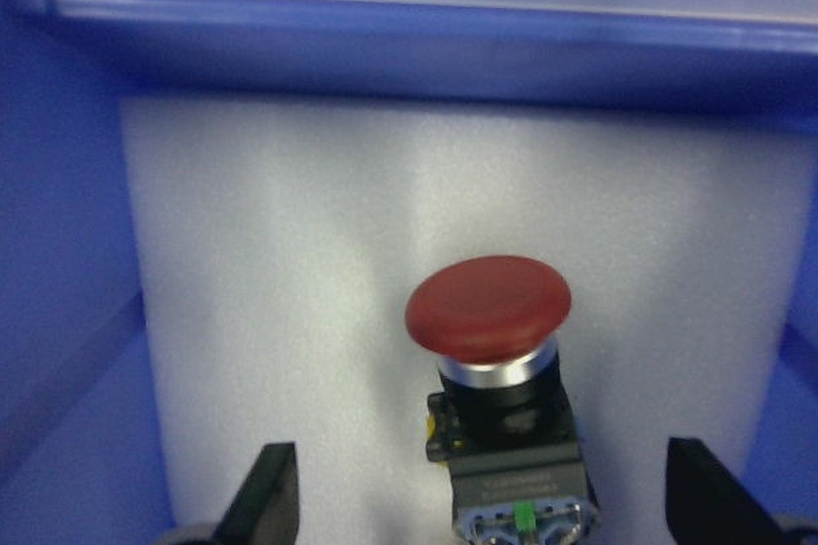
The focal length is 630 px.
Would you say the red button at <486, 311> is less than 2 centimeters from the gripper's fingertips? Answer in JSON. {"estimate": false}
